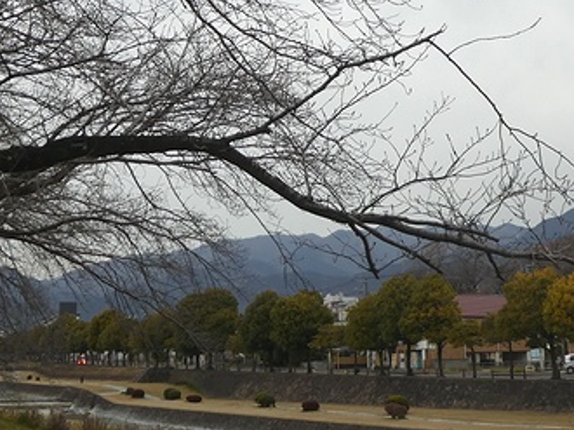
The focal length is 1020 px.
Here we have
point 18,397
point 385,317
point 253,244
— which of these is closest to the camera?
point 253,244

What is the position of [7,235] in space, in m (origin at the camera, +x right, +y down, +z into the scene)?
(-2.79, 0.20, 10.31)

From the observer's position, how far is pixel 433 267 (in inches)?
283

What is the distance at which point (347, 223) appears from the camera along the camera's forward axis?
7.78 metres

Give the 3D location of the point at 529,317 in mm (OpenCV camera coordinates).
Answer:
(11958, 4991, 51297)

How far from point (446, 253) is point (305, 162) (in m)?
1.26

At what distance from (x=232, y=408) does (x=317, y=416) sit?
11.2 meters

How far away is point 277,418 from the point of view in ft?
144

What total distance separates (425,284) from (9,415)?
26790 millimetres

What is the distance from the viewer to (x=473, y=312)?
233ft

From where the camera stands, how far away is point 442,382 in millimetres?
50011

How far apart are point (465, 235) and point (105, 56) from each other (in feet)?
10.1

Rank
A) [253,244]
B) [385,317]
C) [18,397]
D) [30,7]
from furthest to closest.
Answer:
[385,317] > [18,397] > [253,244] > [30,7]

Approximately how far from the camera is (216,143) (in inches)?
314

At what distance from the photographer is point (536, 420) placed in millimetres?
40493

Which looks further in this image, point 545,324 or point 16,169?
point 545,324

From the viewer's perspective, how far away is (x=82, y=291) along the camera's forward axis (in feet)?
38.4

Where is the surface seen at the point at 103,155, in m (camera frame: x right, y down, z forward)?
(-1.48, -0.48, 8.26)

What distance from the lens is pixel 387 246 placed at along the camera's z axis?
7790mm

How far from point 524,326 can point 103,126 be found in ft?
149

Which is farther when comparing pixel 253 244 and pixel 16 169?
pixel 253 244

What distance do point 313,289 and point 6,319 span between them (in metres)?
9.17

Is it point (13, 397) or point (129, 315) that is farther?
point (13, 397)
